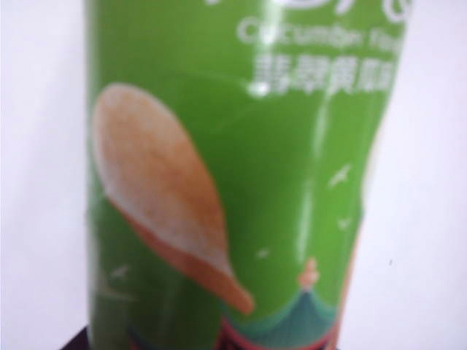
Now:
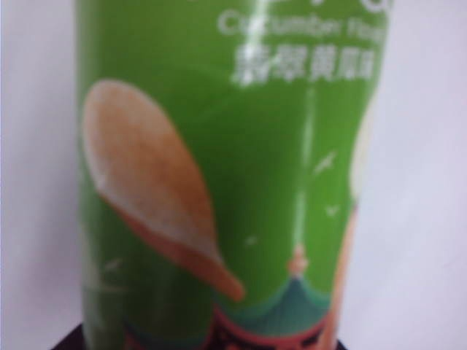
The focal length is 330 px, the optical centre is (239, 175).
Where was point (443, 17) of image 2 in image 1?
out of view
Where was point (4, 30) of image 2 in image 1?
out of view
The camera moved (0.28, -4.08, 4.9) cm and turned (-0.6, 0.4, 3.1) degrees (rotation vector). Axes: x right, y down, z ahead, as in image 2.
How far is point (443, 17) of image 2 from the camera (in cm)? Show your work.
Match in image 1: out of view, so can't triangulate
Depth by eye ≈ 12.1 cm
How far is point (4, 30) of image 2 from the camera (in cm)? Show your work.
Match in image 1: out of view, so can't triangulate
Depth by eye ≈ 10.3 cm
